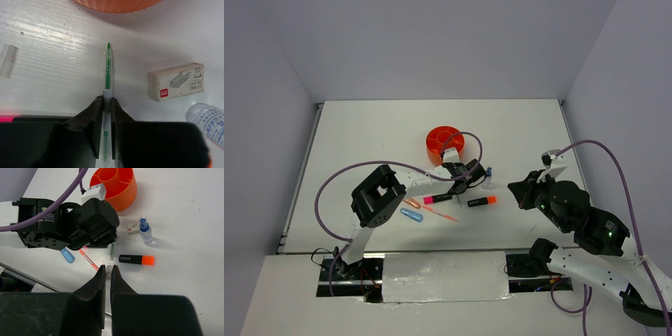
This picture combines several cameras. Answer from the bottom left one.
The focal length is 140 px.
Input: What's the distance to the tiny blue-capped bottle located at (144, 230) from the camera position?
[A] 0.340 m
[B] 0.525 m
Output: A
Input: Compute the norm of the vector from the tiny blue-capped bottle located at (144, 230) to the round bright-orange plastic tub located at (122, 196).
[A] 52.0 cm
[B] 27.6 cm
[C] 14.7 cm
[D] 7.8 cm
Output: C
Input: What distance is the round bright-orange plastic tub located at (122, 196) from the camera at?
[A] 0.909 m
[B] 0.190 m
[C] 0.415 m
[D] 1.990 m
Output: C
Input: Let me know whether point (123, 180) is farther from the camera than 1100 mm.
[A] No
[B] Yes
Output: A
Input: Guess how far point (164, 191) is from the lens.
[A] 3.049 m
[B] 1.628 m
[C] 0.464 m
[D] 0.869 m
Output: C
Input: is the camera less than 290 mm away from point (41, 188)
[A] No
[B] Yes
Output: A
